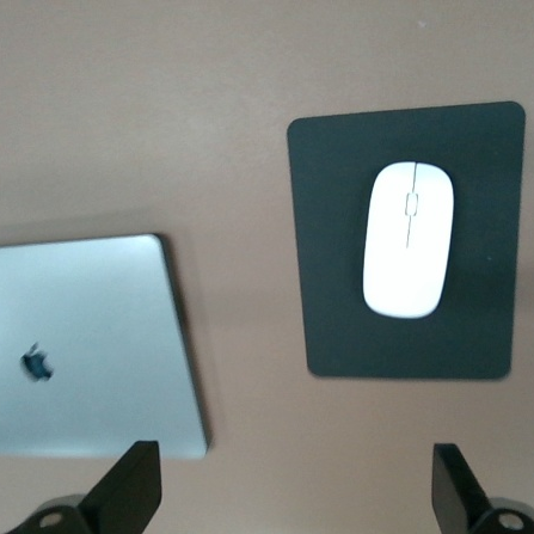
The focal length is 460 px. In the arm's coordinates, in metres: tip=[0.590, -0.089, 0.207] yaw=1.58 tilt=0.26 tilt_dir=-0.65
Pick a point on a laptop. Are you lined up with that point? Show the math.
Laptop: at (65, 361)
Going straight down, the gripper lands at: (354, 293)
Offset right in the picture: about -0.266 m
Offset up in the picture: about -0.072 m
Picture right, in the arm's axes = (cos(yaw), sin(yaw)) = (cos(1.58), sin(1.58)) = (-0.009, 1.000)
Picture up, in the arm's axes = (-sin(yaw), cos(yaw)) = (-1.000, -0.009)
Move = offset right * picture right + offset up * picture up = -0.266 * (-0.009, 1.000) + (-0.072) * (-1.000, -0.009) = (0.074, -0.265) m
Goal = tip + move = (0.590, -0.089) + (0.074, -0.265) = (0.664, -0.354) m
Distance to move = sqrt(0.074^2 + (-0.265)^2) = 0.275 m
Lined up (within 0.02 m)? 0.275 >= 0.02, so no
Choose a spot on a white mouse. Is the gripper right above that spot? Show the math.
White mouse: at (412, 194)
Going straight down, the gripper lands at: (354, 293)
Offset right in the picture: about 0.042 m
Offset up in the picture: about 0.080 m
Picture right, in the arm's axes = (cos(yaw), sin(yaw)) = (cos(1.58), sin(1.58)) = (-0.009, 1.000)
Picture up, in the arm's axes = (-sin(yaw), cos(yaw)) = (-1.000, -0.009)
Move = offset right * picture right + offset up * picture up = 0.042 * (-0.009, 1.000) + 0.080 * (-1.000, -0.009) = (-0.080, 0.041) m
Goal = tip + move = (0.590, -0.089) + (-0.080, 0.041) = (0.510, -0.048) m
Distance to move = sqrt((-0.080)^2 + 0.041^2) = 0.090 m
Lined up (within 0.02 m)? 0.090 >= 0.02, so no
